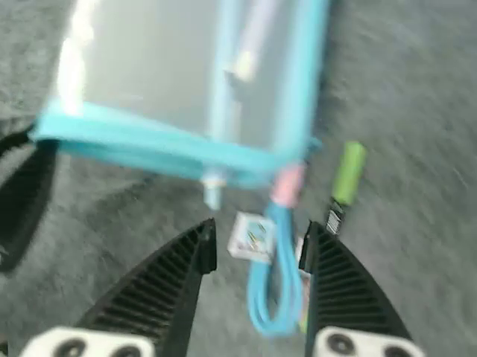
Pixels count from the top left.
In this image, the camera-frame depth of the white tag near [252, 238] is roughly 236 millimetres.
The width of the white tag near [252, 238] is 30 millimetres.
